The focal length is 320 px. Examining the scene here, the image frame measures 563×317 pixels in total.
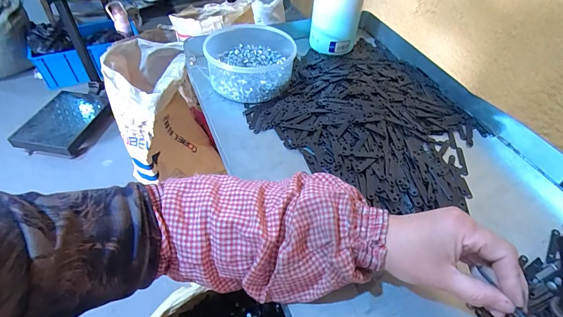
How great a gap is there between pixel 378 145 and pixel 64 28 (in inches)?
72.47

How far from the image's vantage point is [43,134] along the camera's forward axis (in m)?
1.456

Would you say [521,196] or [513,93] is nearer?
[521,196]

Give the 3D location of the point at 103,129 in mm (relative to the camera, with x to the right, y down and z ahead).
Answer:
(-897, -148, 1632)

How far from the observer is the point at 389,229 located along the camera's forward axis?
0.937ft

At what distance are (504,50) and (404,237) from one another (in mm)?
1257

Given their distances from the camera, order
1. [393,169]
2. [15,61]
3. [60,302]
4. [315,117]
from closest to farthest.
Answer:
1. [60,302]
2. [393,169]
3. [315,117]
4. [15,61]

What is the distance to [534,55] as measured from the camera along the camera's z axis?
43.20 inches

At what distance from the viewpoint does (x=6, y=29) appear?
1.651 m

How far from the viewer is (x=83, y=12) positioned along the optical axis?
224.5 cm

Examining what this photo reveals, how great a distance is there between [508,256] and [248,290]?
8.65 inches

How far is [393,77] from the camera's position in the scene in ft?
1.888

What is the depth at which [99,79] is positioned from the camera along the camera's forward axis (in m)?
1.672

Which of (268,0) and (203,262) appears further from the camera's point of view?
(268,0)

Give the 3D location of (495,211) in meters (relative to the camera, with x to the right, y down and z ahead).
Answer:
(0.272, 0.067, 0.411)

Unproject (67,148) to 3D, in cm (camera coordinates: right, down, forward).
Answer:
(-96.3, -4.4, 145.7)

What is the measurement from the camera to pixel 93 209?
262mm

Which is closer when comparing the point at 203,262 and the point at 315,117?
the point at 203,262

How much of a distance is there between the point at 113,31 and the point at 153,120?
1.387 m

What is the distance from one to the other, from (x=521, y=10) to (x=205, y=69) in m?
1.149

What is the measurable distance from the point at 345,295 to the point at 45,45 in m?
2.025

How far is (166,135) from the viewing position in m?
1.259

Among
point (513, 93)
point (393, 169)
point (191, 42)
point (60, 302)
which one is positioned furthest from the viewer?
point (513, 93)
